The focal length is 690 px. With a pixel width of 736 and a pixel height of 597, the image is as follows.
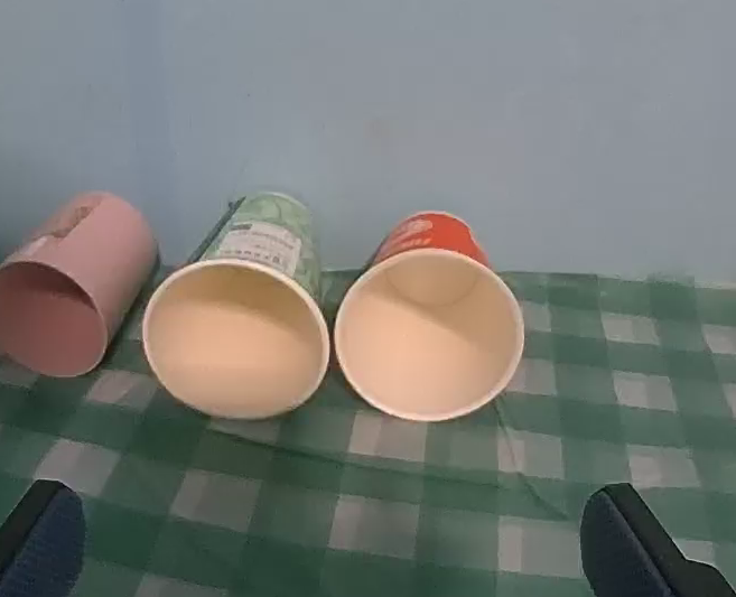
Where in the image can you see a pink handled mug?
(73, 300)

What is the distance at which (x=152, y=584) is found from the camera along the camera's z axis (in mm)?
249

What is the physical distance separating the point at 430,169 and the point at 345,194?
54mm

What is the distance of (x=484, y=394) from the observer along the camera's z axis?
331mm

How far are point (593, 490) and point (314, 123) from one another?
0.830 ft

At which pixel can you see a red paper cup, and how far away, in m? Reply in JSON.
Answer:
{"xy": [431, 328], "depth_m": 0.393}

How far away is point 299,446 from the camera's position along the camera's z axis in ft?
1.047

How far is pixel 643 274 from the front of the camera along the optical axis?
0.443m

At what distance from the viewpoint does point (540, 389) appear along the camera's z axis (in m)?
0.359

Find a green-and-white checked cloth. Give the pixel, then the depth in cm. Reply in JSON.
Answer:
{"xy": [364, 591], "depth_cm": 25.3}

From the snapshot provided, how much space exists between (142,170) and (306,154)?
105 mm

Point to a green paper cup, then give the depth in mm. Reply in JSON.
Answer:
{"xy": [247, 323], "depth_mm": 345}

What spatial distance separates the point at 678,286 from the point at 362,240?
0.710ft

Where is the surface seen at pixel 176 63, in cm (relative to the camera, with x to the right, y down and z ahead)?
(-11.1, -13.8, 37.9)

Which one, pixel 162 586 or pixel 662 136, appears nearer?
pixel 162 586

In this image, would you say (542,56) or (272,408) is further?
(542,56)

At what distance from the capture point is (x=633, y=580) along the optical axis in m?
0.092

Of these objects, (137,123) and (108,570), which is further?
(137,123)

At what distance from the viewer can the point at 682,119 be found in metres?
0.383

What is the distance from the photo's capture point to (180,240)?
44.2 centimetres

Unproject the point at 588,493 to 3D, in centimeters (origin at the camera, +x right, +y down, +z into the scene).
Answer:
(10.2, 8.8, 29.8)
